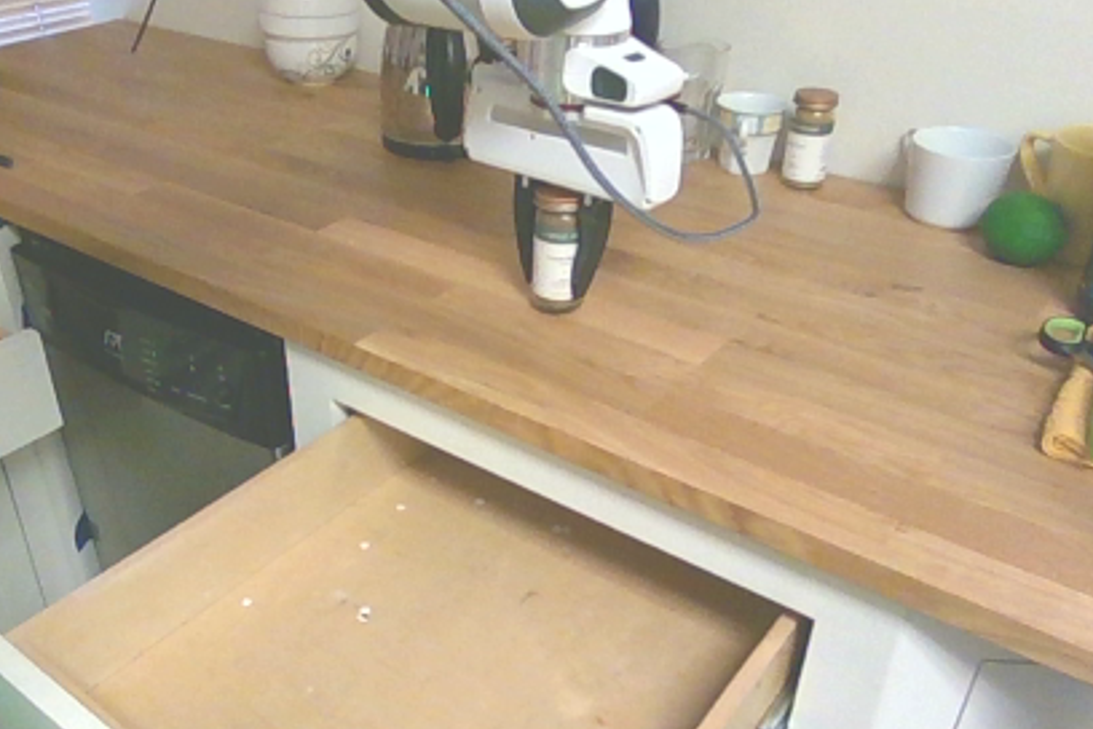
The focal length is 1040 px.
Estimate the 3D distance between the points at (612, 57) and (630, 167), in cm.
8.2
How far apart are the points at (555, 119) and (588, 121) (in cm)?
3.4
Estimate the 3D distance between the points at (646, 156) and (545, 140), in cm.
10.1
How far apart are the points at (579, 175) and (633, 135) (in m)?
0.064
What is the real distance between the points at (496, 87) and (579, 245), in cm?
14.8
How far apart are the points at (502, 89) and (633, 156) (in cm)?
13.6
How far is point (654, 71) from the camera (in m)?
0.770
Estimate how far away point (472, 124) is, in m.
0.893
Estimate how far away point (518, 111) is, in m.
0.856
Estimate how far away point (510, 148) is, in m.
0.873
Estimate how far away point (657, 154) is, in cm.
77.3
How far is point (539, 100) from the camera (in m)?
0.820
